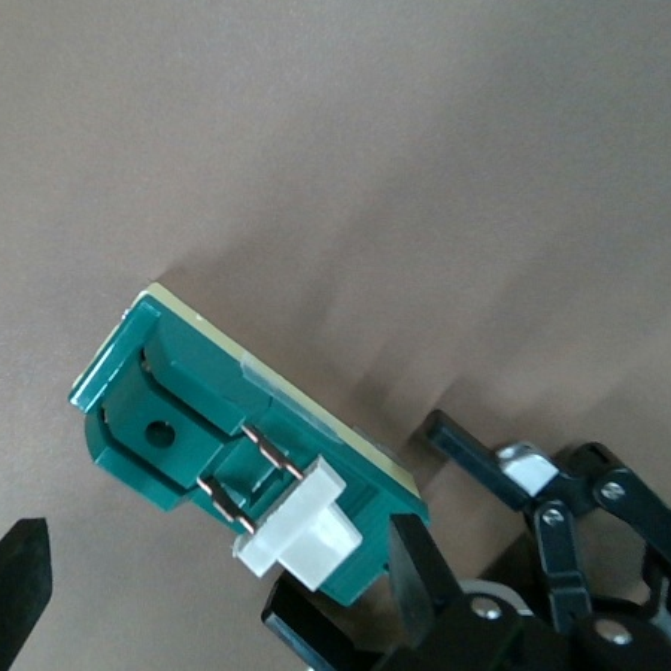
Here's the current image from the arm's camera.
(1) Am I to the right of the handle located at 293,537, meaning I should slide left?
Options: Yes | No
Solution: No
